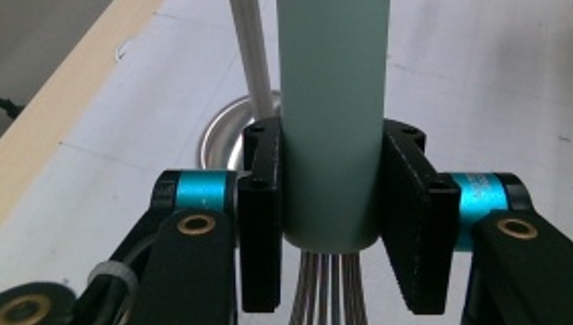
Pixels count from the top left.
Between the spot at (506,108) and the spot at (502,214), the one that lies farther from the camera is the spot at (506,108).
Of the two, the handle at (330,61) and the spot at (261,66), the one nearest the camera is the handle at (330,61).
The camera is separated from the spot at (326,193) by 9.4 centimetres.
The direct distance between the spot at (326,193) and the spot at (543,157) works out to 39.3 centimetres.
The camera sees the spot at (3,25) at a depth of 148.1 centimetres.
